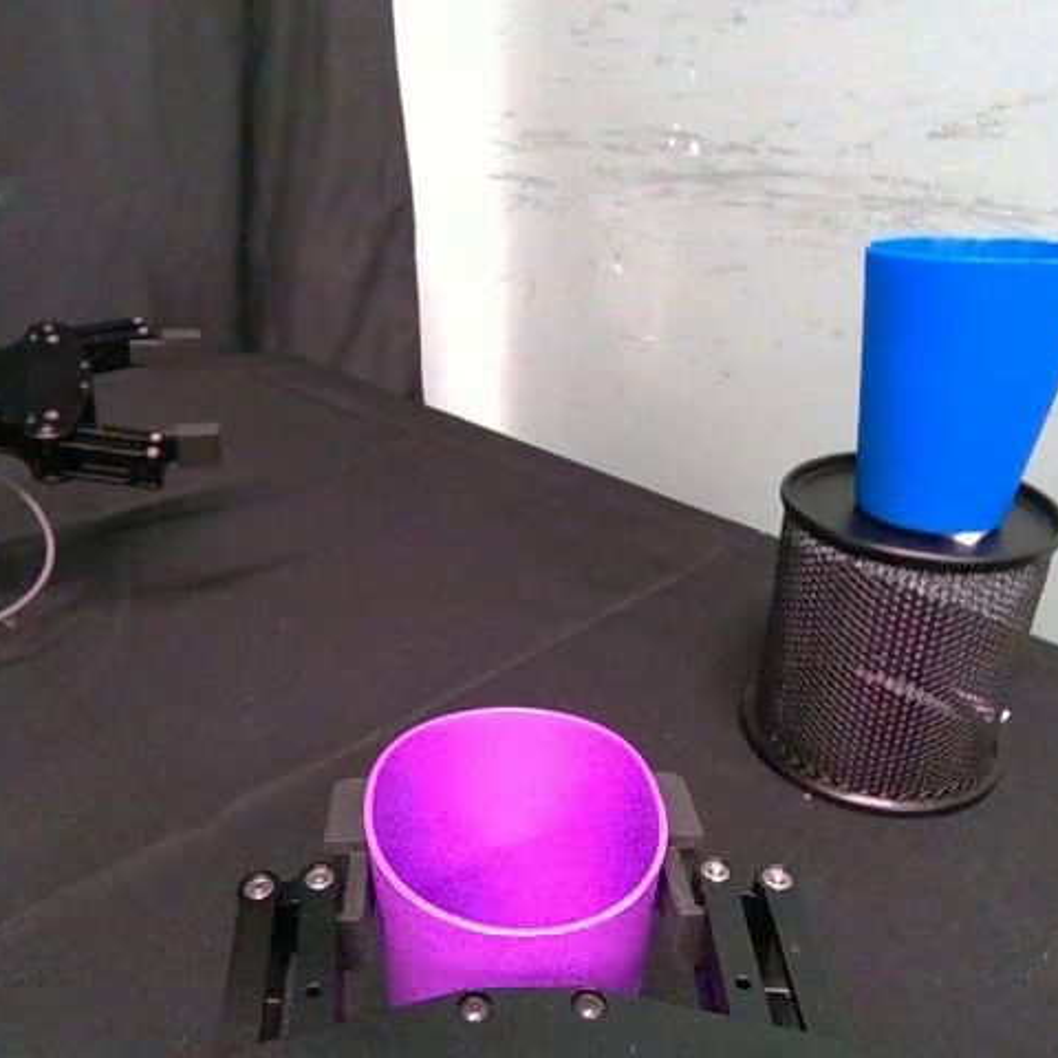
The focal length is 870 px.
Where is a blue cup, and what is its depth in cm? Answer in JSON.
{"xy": [973, 378], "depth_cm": 23.8}
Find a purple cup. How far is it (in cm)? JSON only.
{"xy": [512, 847], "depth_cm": 17.5}
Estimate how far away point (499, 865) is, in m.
0.176
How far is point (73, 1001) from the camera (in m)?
0.235
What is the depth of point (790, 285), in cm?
72.2
